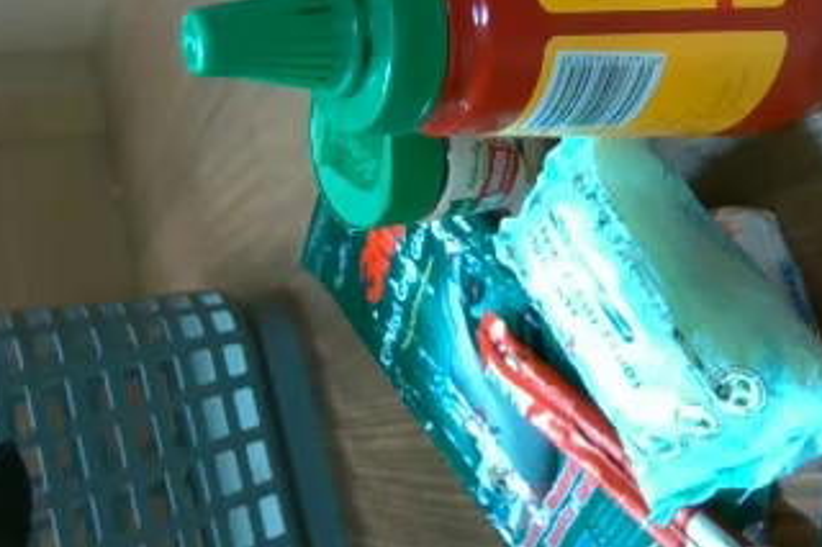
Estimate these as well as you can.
### Is 80 cm more than the distance from the fingertips to the green packet?
A: No
B: Yes
B: Yes

